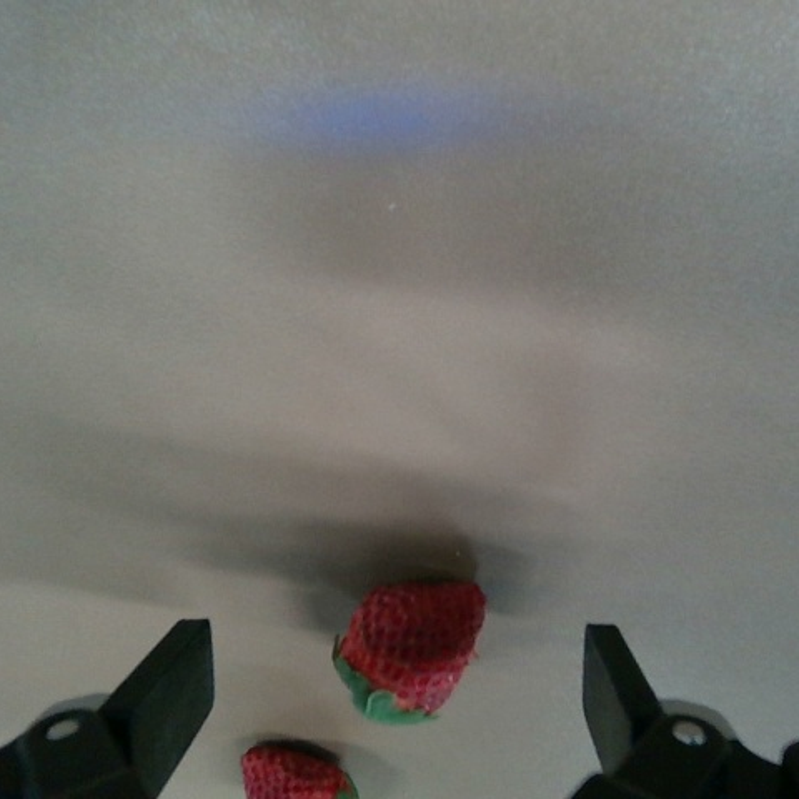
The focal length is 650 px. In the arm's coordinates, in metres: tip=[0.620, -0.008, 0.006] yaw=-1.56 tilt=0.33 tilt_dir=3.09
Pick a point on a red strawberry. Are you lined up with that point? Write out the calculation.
Red strawberry: at (403, 653)
Where the gripper would land: (404, 636)
Gap right in the image ~ 0.001 m
Gap up in the image ~ 0.007 m, after correcting for the viewing angle (in raw pixels, the point is below the landing spot)
Image right, in the arm's axes = (cos(yaw), sin(yaw)) = (cos(-1.56), sin(-1.56)) = (0.011, -1.000)
Image up, in the arm's axes = (-sin(yaw), cos(yaw)) = (1.000, 0.011)
Move = gap right * image right + gap up * image up = 0.001 * (0.011, -1.000) + 0.007 * (1.000, 0.011) = (0.007, -0.001) m
New position = tip + move = (0.620, -0.008) + (0.007, -0.001) = (0.627, -0.009) m
Length of the move = sqrt(0.007**2 + (-0.001)**2) = 0.007 m
Lined up (within 0.02 m)? 0.007 < 0.02, so yes
